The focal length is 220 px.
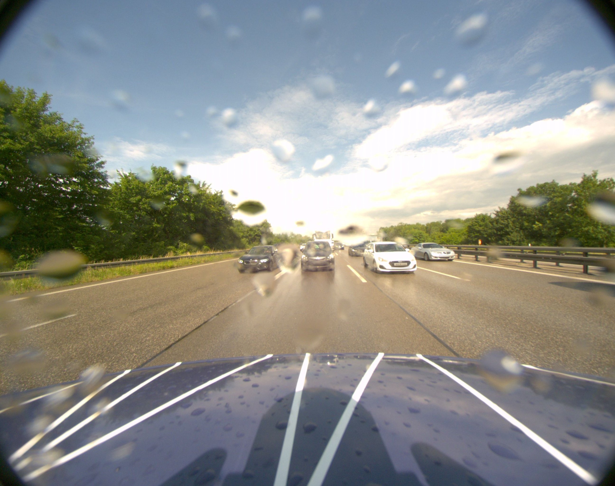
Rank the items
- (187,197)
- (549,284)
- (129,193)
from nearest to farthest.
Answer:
(549,284)
(129,193)
(187,197)

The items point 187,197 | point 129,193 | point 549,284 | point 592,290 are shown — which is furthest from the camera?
point 187,197

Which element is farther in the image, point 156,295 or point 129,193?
point 129,193

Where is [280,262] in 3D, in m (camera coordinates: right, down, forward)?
(-1.83, 1.12, 14.01)

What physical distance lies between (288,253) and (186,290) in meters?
25.6

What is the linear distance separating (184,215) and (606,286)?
25.9 meters

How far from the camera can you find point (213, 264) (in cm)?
1861

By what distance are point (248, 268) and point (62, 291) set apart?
7272mm

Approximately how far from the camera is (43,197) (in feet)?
45.3

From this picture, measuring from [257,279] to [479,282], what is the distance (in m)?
8.91

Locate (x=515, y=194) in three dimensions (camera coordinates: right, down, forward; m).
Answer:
(39.48, -9.60, 41.16)

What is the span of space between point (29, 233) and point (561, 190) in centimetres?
5936

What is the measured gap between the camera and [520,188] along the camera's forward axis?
1637 inches

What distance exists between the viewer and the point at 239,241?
119 ft

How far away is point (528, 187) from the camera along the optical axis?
39.4 meters

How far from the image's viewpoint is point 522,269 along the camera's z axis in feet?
35.5

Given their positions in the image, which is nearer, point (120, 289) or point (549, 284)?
point (549, 284)

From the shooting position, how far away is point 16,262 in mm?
10595

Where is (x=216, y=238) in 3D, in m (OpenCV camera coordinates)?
(-12.93, -0.91, 30.25)

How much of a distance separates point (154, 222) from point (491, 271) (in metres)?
24.9

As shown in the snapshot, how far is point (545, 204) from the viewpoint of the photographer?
3717cm

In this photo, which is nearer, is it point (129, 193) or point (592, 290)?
point (592, 290)

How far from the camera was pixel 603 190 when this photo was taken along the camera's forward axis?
29.3m
